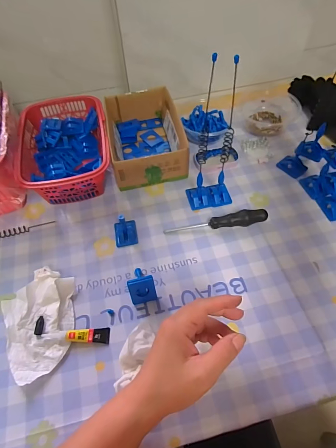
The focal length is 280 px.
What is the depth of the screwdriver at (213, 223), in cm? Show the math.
Edges: (166, 229), (265, 221)
True span parallel to the image plane ≈ 15.3 cm
Span in pixels = √((265 − 166)² + (229 − 221)²) = 99 px
Depth = focal length × true span ÷ span in pixels = 280 × 15.3 ÷ 99 = 43.3 cm
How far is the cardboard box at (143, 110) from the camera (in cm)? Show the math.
Edges: (138, 91), (156, 184)
True span parallel to the image plane ≈ 17.5 cm
Span in pixels = √((156 − 138)² + (184 − 91)²) = 95 px
Depth = focal length × true span ÷ span in pixels = 280 × 17.5 ÷ 95 = 51.6 cm
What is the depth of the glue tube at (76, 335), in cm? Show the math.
Edges: (34, 331), (109, 336)
True span parallel to the image plane ≈ 9.9 cm
Span in pixels = √((109 − 34)² + (336 − 331)²) = 75 px
Depth = focal length × true span ÷ span in pixels = 280 × 9.9 ÷ 75 = 37.0 cm
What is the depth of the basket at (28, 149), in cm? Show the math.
Edges: (63, 97), (63, 204)
True span parallel to the image plane ≈ 19.4 cm
Span in pixels = 204 − 97 = 107 px
Depth = focal length × true span ÷ span in pixels = 280 × 19.4 ÷ 107 = 50.8 cm
